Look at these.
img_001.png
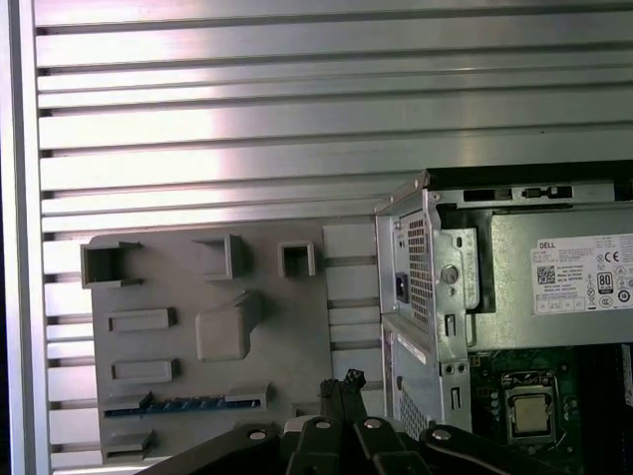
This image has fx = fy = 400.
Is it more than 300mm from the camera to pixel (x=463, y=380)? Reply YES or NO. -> NO
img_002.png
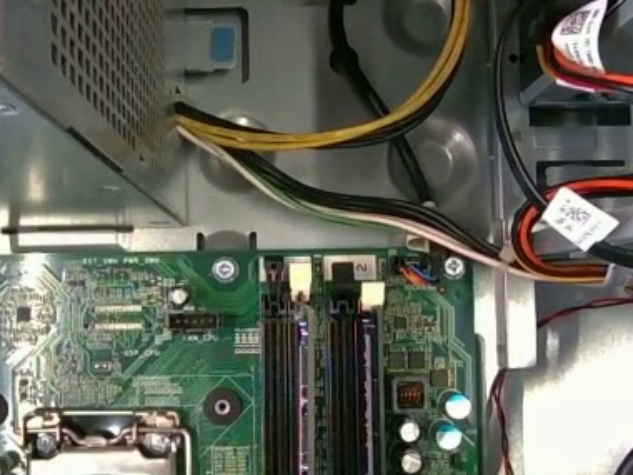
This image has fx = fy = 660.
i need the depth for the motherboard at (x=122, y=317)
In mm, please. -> In this image, the depth of the motherboard at (x=122, y=317) is roughly 206mm.
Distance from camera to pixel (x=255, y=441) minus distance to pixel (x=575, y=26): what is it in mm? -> The depth of pixel (x=255, y=441) exceeds that of pixel (x=575, y=26) by 41mm.
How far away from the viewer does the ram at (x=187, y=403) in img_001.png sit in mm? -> The depth at the ram at (x=187, y=403) in img_001.png is 350mm.
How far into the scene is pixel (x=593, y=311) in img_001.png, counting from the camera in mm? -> The distance from the camera to pixel (x=593, y=311) in img_001.png comes out to 222mm.
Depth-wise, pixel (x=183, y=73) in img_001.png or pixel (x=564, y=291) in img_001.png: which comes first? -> Comparing pixel (x=183, y=73) in img_001.png and pixel (x=564, y=291) in img_001.png, the smaller distance from the camera belongs to pixel (x=564, y=291) in img_001.png.
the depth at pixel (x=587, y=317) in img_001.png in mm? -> The distance from the camera to pixel (x=587, y=317) in img_001.png comes out to 222mm.
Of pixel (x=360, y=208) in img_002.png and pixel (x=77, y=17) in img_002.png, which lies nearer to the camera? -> Looking at pixel (x=360, y=208) in img_002.png and pixel (x=77, y=17) in img_002.png, the camera sits closer to pixel (x=77, y=17) in img_002.png.
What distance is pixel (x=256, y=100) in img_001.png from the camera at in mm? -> Seen from the camera, pixel (x=256, y=100) in img_001.png lies at a depth of 381mm.
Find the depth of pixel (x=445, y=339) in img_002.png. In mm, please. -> Along the camera's viewing axis, pixel (x=445, y=339) in img_002.png is 211mm out.
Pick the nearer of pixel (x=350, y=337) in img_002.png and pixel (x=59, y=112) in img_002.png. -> The nearer to the camera, of pixel (x=350, y=337) in img_002.png and pixel (x=59, y=112) in img_002.png, is pixel (x=59, y=112) in img_002.png.
